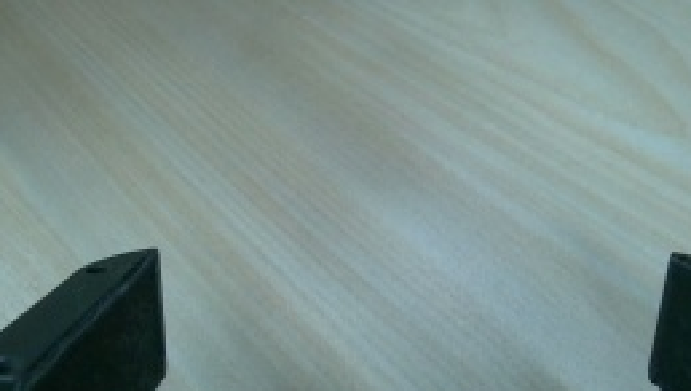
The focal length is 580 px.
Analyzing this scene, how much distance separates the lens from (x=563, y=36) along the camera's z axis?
17.2 centimetres

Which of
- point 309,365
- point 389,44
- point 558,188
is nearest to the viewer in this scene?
point 309,365

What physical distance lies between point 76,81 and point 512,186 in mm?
126

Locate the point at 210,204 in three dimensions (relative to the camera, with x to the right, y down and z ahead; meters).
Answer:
(-0.034, 0.003, 0.147)

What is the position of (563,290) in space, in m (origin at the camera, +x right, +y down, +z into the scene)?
(0.050, 0.022, 0.131)

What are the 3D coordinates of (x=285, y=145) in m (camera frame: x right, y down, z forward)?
(-0.016, -0.013, 0.156)

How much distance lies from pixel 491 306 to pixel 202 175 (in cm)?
7.9

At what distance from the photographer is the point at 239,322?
0.131 meters

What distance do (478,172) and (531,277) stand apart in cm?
3.1

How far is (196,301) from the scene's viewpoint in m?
0.134

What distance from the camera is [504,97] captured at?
6.35 inches

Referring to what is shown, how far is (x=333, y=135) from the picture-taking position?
0.157 metres

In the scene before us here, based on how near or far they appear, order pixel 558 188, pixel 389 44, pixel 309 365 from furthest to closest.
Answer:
pixel 389 44, pixel 558 188, pixel 309 365

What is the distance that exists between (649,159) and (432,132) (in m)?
0.056

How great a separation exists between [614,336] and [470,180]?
5.0 centimetres

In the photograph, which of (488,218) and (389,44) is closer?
(488,218)

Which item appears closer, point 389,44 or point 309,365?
point 309,365

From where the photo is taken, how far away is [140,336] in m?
0.084

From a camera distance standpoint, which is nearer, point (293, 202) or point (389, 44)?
point (293, 202)

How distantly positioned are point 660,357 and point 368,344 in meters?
0.058

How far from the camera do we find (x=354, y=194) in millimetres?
147

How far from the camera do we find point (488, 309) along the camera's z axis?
130 millimetres

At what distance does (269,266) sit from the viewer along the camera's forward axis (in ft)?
0.452
